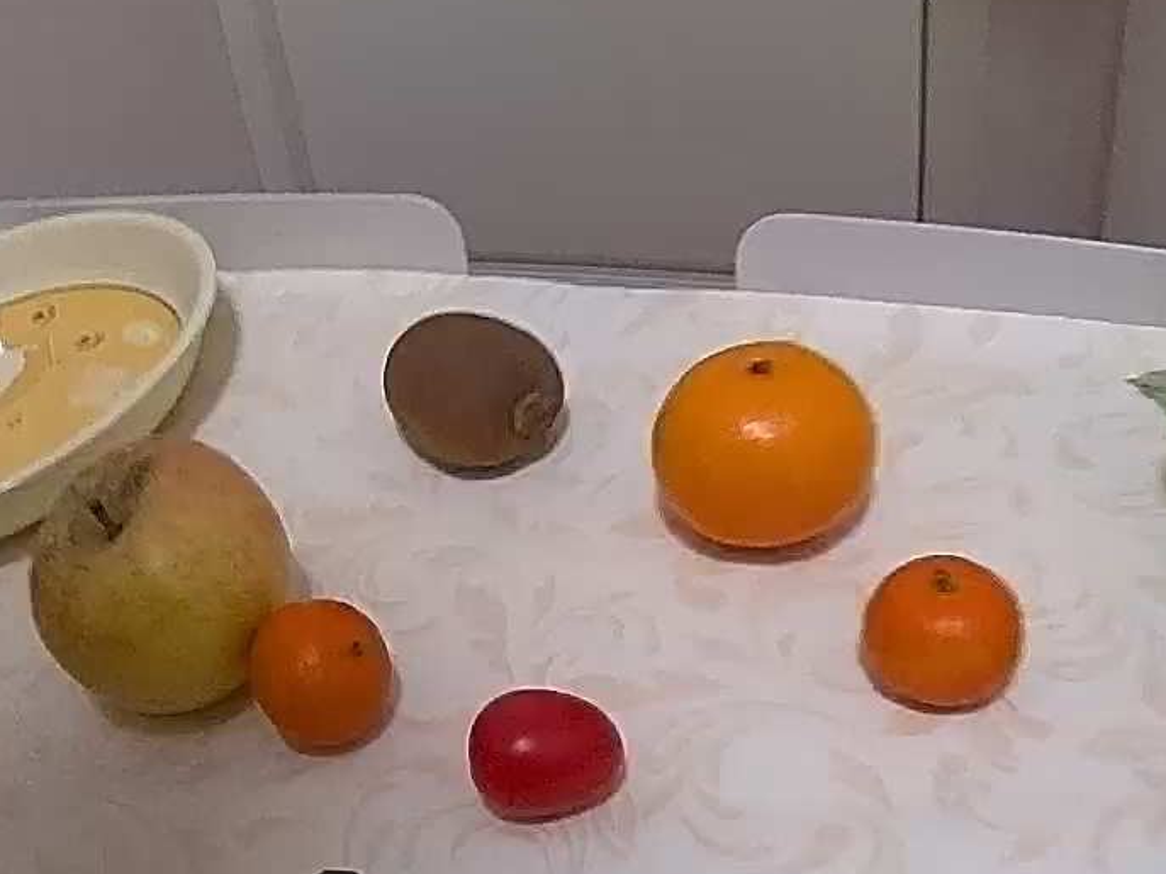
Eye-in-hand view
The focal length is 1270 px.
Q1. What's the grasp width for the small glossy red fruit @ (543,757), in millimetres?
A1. I'd put it at 36 millimetres.

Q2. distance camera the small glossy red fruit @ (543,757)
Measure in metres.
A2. 0.279 metres from the camera.

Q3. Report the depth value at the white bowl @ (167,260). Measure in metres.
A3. 0.453 metres.

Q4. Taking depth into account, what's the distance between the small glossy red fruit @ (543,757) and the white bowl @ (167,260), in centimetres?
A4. Just about 30.6 centimetres.

